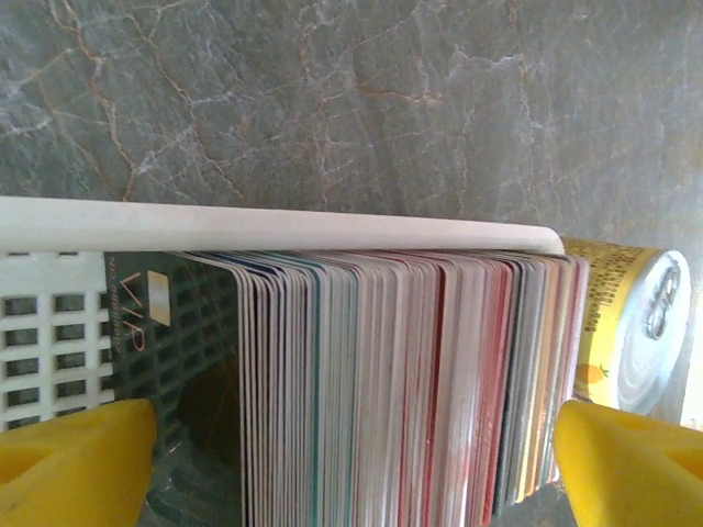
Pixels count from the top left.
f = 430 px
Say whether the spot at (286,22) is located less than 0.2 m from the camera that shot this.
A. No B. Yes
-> B
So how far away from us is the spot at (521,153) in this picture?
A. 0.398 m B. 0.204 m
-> B
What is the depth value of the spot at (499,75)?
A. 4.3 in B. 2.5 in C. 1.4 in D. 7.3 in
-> D
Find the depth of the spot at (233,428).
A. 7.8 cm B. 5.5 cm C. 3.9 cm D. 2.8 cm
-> A
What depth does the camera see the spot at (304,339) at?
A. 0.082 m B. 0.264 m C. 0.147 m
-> A
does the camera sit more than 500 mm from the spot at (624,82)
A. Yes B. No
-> B
